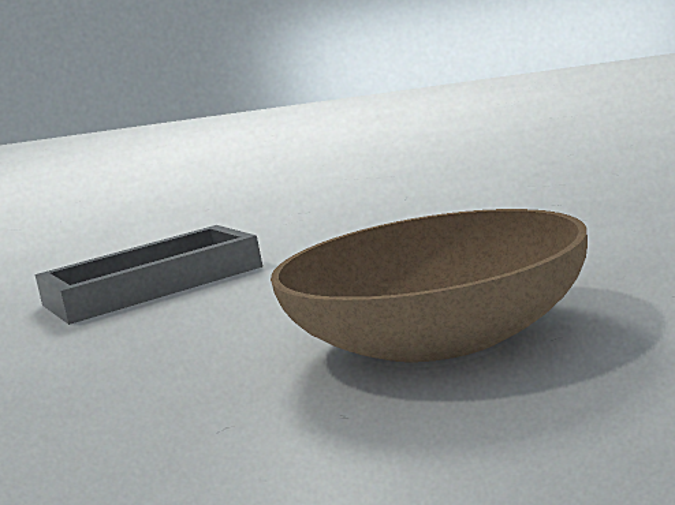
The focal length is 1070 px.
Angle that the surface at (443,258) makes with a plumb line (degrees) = 40
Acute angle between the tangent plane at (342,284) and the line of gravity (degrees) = 41
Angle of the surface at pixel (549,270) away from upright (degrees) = 6
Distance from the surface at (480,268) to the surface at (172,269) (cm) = 12.7
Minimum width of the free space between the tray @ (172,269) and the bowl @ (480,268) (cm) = 8.8
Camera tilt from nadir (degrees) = 77
